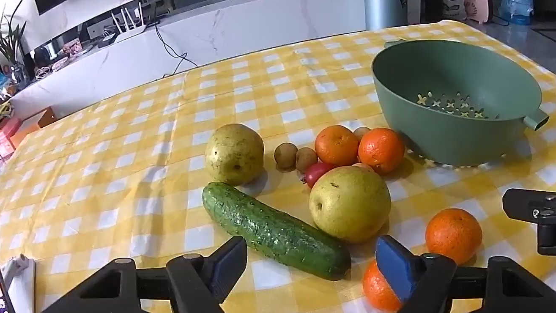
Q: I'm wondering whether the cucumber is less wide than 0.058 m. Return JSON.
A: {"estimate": true}
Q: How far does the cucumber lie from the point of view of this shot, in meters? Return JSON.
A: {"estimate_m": 0.235}
